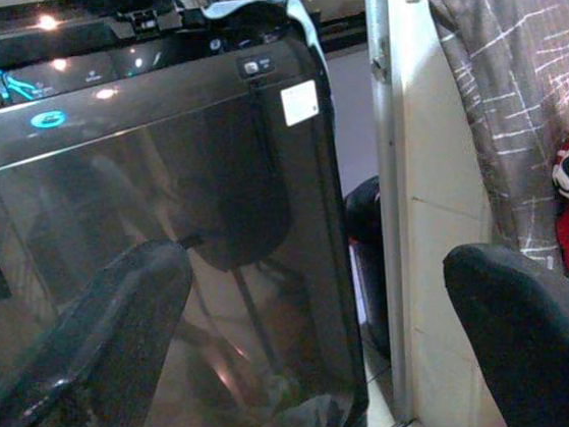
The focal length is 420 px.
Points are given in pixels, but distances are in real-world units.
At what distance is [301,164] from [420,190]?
7.04 inches

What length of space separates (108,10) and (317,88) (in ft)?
1.48

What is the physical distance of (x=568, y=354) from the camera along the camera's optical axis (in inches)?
2.46

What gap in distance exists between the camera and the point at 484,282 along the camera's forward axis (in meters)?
0.09

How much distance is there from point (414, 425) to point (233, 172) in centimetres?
67.3

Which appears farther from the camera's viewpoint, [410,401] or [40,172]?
[410,401]

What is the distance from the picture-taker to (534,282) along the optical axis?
0.07 m

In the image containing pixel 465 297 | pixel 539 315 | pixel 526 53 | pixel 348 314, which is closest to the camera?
pixel 539 315

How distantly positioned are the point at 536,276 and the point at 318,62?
540 mm

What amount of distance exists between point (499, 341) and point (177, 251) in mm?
71

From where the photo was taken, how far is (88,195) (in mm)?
421

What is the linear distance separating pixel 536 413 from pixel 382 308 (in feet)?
3.00

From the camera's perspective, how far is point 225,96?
0.48 m

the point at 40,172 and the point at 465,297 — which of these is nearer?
the point at 465,297

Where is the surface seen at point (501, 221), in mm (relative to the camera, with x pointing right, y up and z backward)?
(200, -8, -381)

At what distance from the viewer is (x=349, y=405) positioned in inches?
32.34

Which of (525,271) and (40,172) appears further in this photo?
(40,172)

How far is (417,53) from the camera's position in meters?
0.53

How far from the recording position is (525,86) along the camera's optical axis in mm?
337

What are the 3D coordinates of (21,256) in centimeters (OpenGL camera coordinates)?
(-25.5, -4.1, -40.3)

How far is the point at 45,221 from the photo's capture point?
15.96 inches

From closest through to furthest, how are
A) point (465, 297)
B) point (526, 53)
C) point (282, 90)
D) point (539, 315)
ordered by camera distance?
point (539, 315), point (465, 297), point (526, 53), point (282, 90)

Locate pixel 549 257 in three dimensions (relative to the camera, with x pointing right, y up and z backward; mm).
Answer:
(231, -38, -360)
